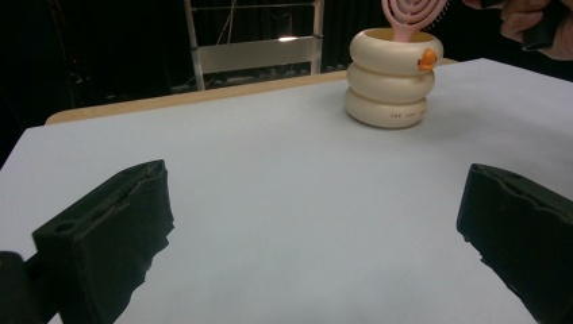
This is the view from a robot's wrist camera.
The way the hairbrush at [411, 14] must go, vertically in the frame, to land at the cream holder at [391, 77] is down.
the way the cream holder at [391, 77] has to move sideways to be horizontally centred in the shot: left.
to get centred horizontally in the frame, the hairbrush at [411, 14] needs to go left.
